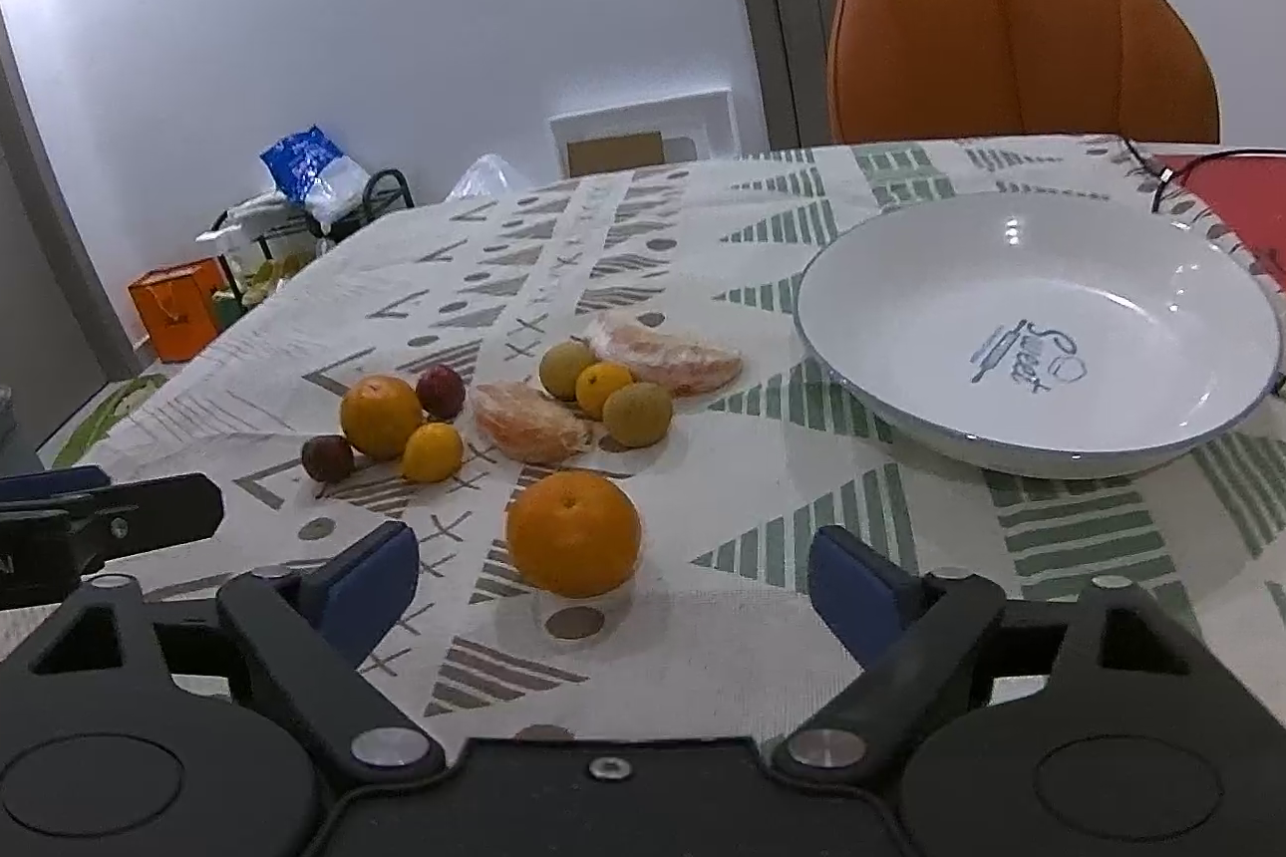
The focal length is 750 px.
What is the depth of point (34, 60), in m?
1.97
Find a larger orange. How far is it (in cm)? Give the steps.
Location: (569, 526)
Edges: (506, 534), (640, 534)
Size in the image = 640 - 506 = 134 px
Physical size ≈ 4.4 cm
Distance = focal length * physical size / size in the image = 750 * 4.4 / 134 = 24.6 cm
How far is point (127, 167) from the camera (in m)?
2.24
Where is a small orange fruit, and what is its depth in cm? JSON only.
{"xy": [381, 410], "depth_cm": 32.5}
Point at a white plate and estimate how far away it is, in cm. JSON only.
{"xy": [1074, 338], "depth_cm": 28.2}
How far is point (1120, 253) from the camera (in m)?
0.29
